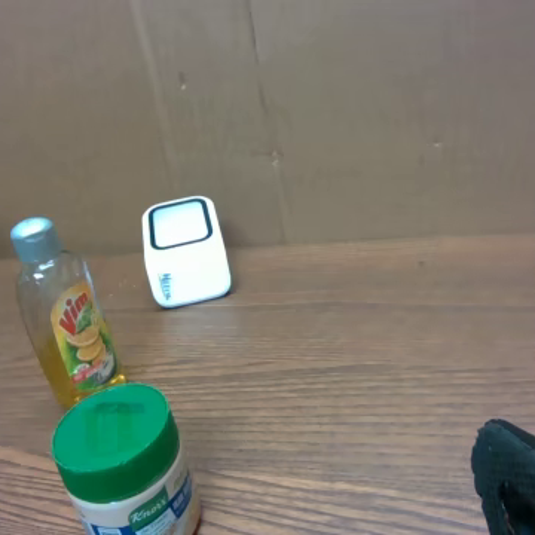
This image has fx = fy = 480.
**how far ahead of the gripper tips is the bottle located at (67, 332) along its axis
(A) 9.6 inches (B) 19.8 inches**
A

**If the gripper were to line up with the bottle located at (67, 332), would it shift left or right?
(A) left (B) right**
A

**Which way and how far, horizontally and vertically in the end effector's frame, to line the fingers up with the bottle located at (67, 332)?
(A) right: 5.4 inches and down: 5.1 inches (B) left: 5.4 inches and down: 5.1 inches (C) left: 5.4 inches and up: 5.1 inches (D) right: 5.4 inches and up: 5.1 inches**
B

